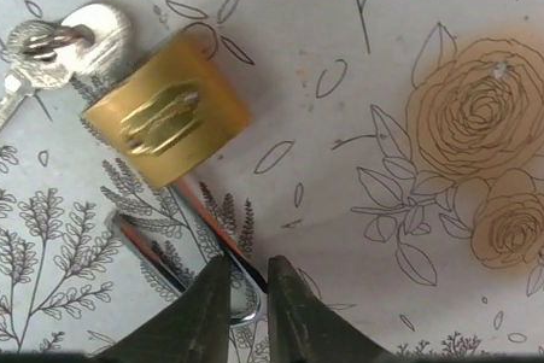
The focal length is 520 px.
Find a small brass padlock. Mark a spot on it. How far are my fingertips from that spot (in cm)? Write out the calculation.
Where the fingertips would meet: at (248, 266), depth ≈ 14.9 cm
Small brass padlock: at (169, 117), depth ≈ 11.5 cm
Ahead = object depth − fingertip depth = 11.5 − 14.9 = -3.4 cm
Right of the fingertips ≈ -1.7 cm
Down from the fingertips ≈ -3.7 cm
Straight-line distance = √(ahead² + right² + down²) = √((-3.4)² + (-1.7)² + (-3.7)²) = 5.3 cm
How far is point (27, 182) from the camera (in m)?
0.134
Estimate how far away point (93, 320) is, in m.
0.156
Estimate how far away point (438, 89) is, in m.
0.134
